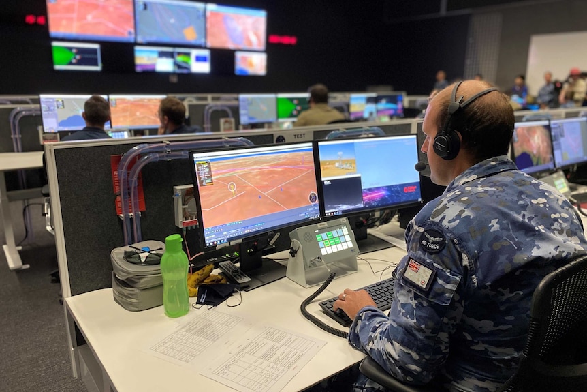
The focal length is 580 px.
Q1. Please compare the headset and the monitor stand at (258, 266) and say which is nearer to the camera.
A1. the headset

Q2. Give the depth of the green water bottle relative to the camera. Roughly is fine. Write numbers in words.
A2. one hundred eighty-three centimetres

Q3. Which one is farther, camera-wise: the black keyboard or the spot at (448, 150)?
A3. the black keyboard

